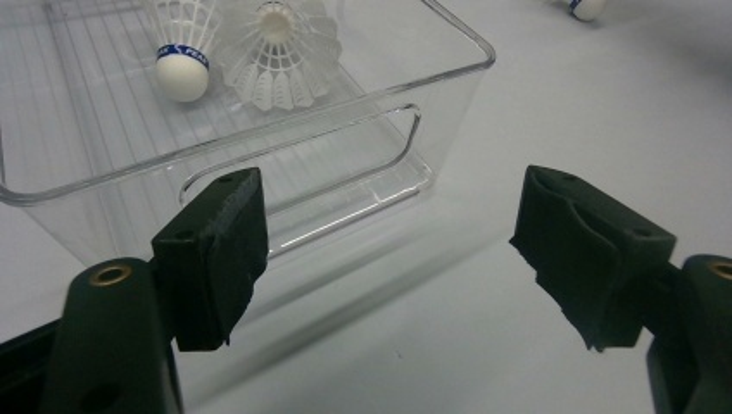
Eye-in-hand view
Operator: What's the straight distance from point (x=649, y=112) over to point (x=651, y=313) (inches)? Answer in a sentence.
Robot: Measured point to point, point (x=649, y=112) and point (x=651, y=313) are 10.2 inches apart.
Operator: Please determine how far apart point (x=672, y=321) and point (x=377, y=290) are. Measure in inches. Answer in a sentence.
Robot: A straight line from point (x=672, y=321) to point (x=377, y=290) would be 4.3 inches long.
Operator: In this picture, how far from the camera is point (x=377, y=290) (inches)? Answer in a sentence.
Robot: In camera coordinates, point (x=377, y=290) has a depth of 6.4 inches.
Operator: Camera-to-point (x=651, y=313) range (inches)? Answer in a sentence.
Robot: Point (x=651, y=313) has a depth from the camera of 2.9 inches.
Operator: Is point (x=340, y=247) nearer to the point the photo was taken from than point (x=672, y=321)? Write 1 for yes and 0 for no.
Robot: 0
Operator: Range to point (x=649, y=112) (inches)? Answer in a sentence.
Robot: The camera sees point (x=649, y=112) at a depth of 10.5 inches.
